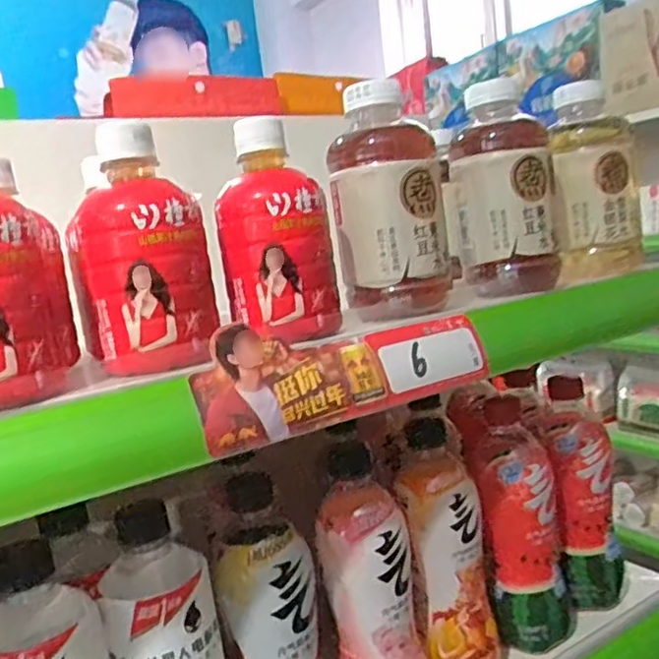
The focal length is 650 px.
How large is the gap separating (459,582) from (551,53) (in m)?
1.977

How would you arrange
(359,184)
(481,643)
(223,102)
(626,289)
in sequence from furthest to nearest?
(223,102) > (626,289) > (481,643) > (359,184)

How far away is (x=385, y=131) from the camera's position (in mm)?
437

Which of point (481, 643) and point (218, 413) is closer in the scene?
point (218, 413)

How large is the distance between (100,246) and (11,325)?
0.229 ft

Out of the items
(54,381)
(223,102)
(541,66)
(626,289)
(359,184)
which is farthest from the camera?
(541,66)

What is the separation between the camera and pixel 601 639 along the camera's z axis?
57.0cm

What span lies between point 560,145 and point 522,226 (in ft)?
0.294

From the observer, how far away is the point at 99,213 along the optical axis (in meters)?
0.351

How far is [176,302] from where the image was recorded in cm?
34.9

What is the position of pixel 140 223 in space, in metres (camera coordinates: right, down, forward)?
(-0.098, -0.055, 0.339)

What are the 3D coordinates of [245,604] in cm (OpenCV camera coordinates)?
(-5.4, 17.6, 42.0)

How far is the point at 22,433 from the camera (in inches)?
12.24

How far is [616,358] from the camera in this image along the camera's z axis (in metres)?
1.799

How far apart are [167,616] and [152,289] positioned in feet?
0.620

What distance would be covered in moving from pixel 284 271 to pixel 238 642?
0.799 ft

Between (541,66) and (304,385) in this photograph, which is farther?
(541,66)

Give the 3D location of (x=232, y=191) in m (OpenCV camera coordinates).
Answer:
(-0.058, -0.083, 0.393)

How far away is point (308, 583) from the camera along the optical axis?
1.410ft

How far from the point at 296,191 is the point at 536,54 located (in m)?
2.072

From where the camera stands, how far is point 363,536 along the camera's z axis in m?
0.449

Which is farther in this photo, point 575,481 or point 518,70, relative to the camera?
point 518,70

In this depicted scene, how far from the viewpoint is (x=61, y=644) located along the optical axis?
0.341m
